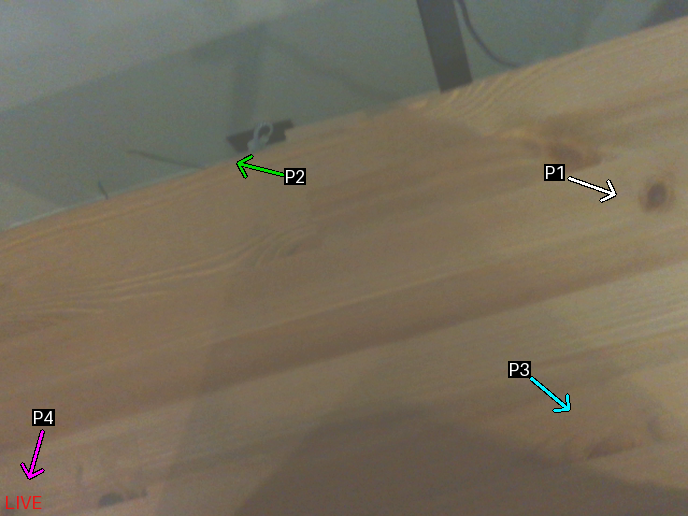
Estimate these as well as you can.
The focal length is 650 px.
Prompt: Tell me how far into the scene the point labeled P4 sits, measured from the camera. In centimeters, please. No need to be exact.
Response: approximately 46 centimetres

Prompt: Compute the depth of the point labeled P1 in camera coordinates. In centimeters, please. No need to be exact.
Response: approximately 43 centimetres

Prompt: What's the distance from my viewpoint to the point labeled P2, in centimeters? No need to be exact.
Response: approximately 48 centimetres

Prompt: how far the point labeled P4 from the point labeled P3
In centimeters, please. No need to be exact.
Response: approximately 37 centimetres

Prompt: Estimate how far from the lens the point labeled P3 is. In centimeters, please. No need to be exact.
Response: approximately 41 centimetres

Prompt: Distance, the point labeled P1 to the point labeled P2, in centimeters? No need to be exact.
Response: approximately 26 centimetres

